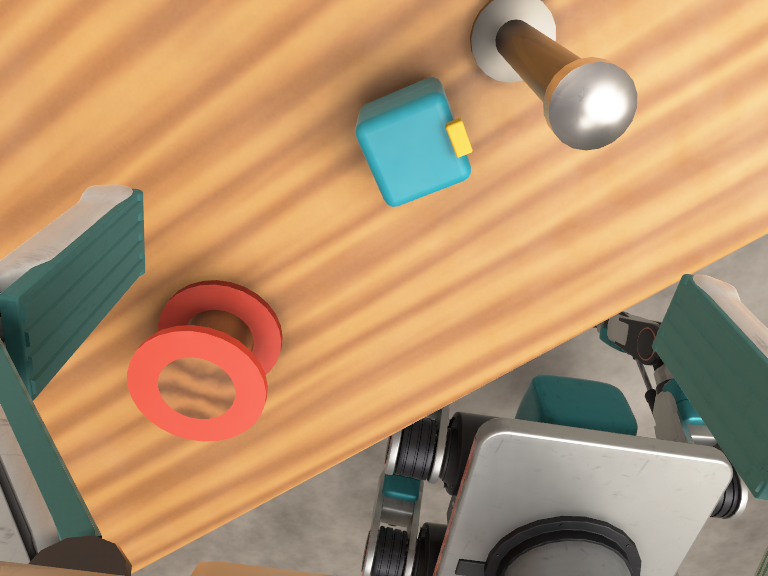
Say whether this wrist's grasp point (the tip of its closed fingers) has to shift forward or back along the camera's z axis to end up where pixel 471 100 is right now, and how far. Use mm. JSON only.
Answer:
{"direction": "forward", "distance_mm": 114}

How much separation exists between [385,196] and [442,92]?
0.159 feet

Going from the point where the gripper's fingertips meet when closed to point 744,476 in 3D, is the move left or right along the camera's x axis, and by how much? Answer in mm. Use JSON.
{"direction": "right", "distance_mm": 70}

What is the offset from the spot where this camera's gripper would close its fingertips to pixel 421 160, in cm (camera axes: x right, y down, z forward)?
(0.8, -4.8, 8.7)

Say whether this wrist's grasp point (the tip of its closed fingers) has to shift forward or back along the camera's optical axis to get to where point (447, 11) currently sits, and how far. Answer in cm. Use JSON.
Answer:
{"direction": "forward", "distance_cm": 9.7}

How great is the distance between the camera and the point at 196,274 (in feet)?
1.09

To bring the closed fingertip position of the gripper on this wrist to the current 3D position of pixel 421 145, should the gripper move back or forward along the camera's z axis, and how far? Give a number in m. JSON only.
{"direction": "forward", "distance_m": 0.084}

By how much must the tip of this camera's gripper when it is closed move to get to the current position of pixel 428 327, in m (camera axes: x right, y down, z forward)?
(0.017, 0.027, 0.174)

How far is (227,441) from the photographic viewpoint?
1.281ft

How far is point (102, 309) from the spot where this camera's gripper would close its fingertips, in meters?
0.08

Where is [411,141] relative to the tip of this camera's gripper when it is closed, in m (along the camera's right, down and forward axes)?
(0.004, -0.055, 0.084)

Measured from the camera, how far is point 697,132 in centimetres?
29.1

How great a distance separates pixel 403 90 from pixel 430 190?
1.87 inches

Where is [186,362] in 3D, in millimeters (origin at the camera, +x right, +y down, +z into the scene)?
(-95, 36, 300)

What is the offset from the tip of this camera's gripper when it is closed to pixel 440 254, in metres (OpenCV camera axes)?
(0.022, -0.013, 0.152)

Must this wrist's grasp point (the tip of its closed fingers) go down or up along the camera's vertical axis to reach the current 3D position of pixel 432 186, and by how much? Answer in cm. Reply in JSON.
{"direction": "up", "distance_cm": 3.8}

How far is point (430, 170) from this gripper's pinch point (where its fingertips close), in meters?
0.10

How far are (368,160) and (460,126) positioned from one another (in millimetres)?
41

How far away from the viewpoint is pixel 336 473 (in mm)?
1498

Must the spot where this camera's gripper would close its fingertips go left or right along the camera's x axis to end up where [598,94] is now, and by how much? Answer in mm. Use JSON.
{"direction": "right", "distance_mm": 45}
